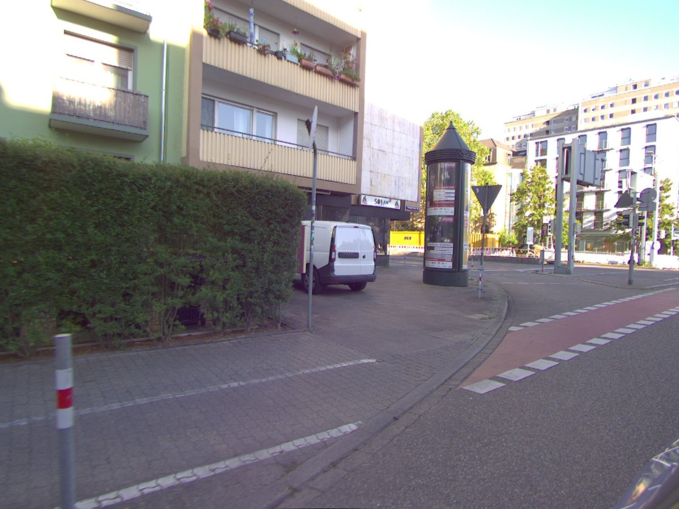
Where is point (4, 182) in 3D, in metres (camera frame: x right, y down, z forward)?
(-3.64, -0.76, 4.46)

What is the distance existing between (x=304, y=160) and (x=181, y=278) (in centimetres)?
972

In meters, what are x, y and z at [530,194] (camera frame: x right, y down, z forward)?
(26.85, -8.20, 59.95)

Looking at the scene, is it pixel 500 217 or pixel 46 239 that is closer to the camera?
pixel 46 239

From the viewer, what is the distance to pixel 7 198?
178 inches

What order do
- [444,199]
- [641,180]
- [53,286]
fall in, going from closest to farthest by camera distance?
1. [53,286]
2. [444,199]
3. [641,180]

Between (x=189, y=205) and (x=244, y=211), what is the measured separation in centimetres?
82

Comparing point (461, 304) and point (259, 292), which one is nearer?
point (259, 292)

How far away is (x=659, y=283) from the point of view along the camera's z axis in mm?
17844

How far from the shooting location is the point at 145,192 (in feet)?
17.4

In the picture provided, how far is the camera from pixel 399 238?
53513mm

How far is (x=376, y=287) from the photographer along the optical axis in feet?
39.7

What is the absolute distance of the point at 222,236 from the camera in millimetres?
6462

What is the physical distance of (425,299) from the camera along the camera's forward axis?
10.4 metres

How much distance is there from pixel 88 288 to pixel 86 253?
0.42m

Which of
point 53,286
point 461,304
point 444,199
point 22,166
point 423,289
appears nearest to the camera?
point 22,166

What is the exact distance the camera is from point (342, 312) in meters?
8.31

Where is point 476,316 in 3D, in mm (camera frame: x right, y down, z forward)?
(2856, 1249, 8885)

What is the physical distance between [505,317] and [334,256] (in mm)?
4028

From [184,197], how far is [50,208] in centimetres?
152

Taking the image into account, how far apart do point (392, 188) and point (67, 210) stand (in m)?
18.8

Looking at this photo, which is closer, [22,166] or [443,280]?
[22,166]

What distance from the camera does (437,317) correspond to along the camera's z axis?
8451mm
